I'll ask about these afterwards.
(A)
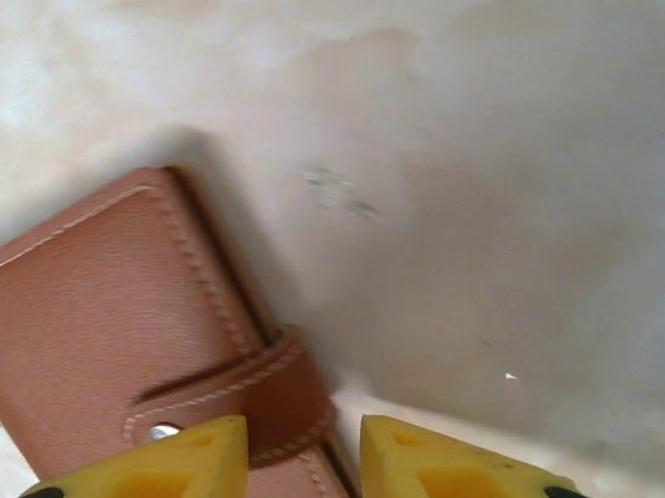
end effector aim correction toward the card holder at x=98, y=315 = 44 millimeters left / 18 millimeters up.
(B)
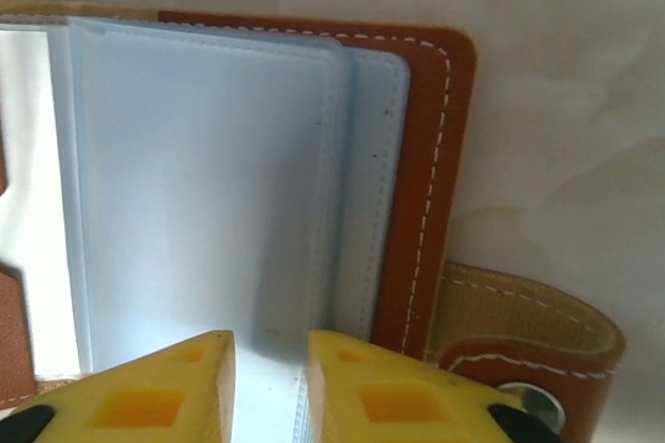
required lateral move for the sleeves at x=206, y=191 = Left.
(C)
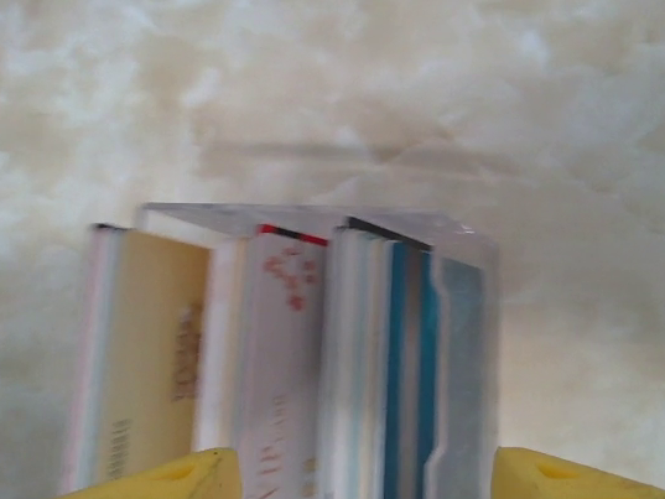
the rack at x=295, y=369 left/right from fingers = 22 millimeters left.
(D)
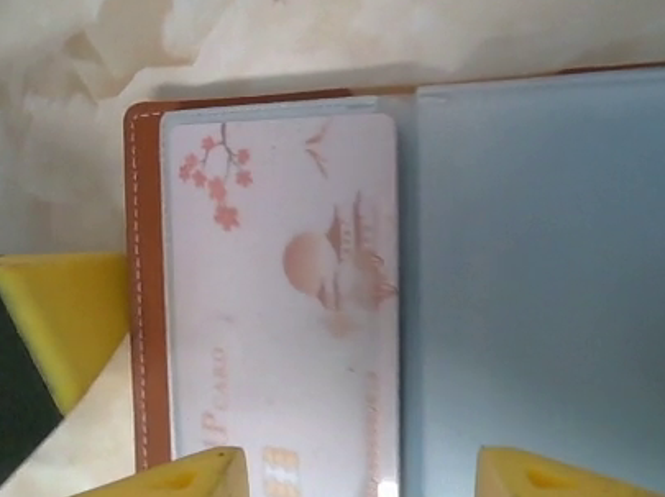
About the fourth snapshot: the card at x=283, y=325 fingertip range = 45 millimeters.
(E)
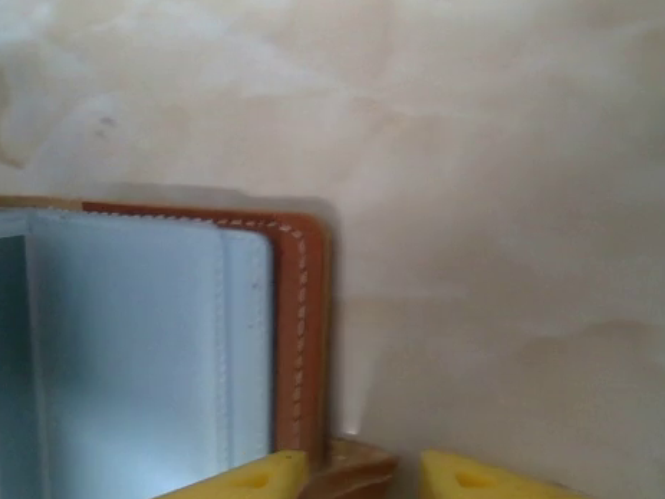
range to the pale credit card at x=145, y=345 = 108 millimeters.
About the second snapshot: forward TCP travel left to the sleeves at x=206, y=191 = 15 millimeters.
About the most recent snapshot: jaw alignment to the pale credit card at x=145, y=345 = 42 millimeters left / 11 millimeters up.
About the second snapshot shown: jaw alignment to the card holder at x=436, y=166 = 27 millimeters right / 38 millimeters up.
